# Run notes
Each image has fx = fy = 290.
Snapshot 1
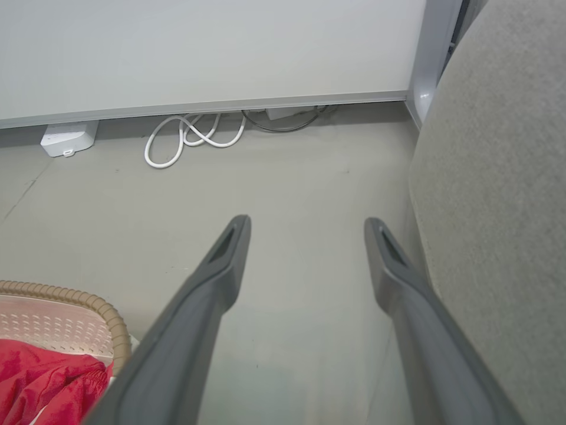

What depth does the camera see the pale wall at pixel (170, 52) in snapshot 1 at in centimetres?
About 47.4 cm.
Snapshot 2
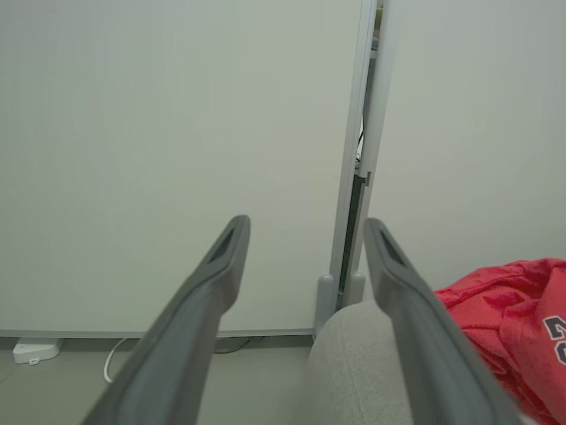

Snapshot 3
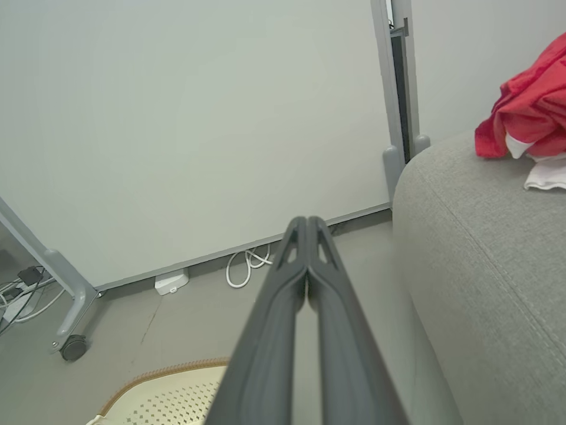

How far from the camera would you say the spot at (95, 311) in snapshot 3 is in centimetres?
That's 94.9 cm.
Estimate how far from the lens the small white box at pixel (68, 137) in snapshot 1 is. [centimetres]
Around 61.5 cm.
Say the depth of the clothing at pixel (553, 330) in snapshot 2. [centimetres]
The clothing at pixel (553, 330) in snapshot 2 sits about 19.9 cm away.
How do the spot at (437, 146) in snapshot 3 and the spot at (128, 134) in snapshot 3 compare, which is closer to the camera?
Looks like the spot at (437, 146) in snapshot 3.
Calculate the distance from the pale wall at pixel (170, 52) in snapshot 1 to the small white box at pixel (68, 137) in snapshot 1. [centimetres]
About 30.9 cm.
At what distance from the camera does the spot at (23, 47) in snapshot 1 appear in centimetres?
The depth is 47.6 cm.
